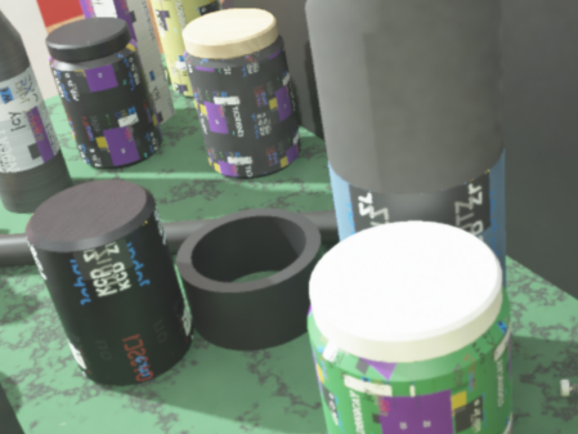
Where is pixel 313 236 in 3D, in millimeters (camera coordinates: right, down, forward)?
(16, 13, 563)

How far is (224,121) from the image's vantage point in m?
0.707

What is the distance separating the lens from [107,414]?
52.4cm

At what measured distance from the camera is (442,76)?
0.356 meters

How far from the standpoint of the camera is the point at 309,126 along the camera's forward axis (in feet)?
2.605

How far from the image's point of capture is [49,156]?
2.412ft

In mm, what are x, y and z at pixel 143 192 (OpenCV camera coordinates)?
(-85, -14, 519)

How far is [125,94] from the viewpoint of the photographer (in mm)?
756

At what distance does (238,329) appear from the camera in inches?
21.33

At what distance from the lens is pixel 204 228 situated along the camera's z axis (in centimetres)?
59.2

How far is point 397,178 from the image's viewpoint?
1.257 feet
